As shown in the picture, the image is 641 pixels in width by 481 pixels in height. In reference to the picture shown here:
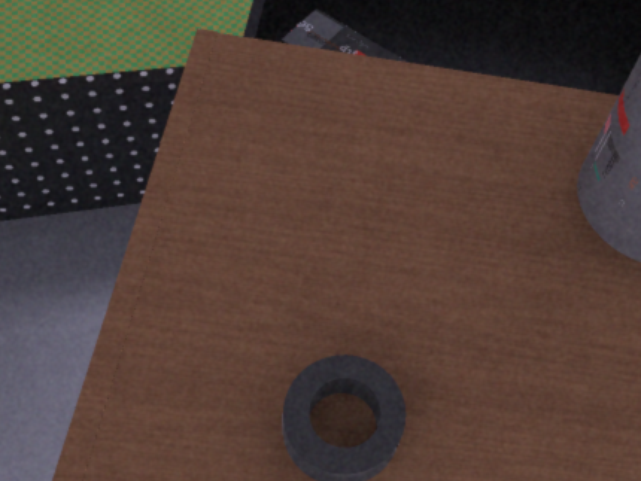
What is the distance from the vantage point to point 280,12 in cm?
67.8

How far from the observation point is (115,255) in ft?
3.68

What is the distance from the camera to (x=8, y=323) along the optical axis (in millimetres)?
1065

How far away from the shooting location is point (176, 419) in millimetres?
383

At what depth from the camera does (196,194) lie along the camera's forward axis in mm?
446

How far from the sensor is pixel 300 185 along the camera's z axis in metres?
0.45

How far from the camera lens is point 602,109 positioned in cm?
49.4

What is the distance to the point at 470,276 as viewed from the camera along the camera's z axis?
1.403ft
